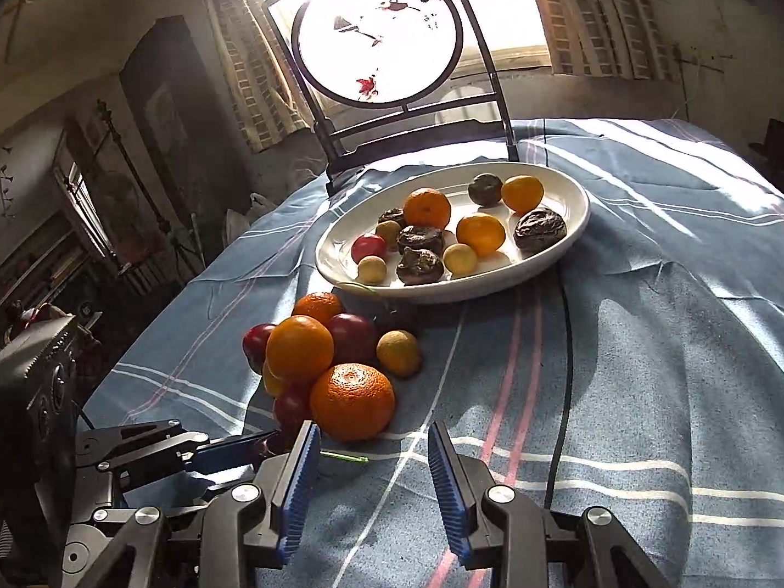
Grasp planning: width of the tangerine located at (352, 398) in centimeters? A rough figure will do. 4 cm or so.
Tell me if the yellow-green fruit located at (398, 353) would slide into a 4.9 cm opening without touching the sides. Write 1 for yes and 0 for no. 1
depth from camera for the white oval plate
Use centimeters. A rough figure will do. Maybe 19 cm.
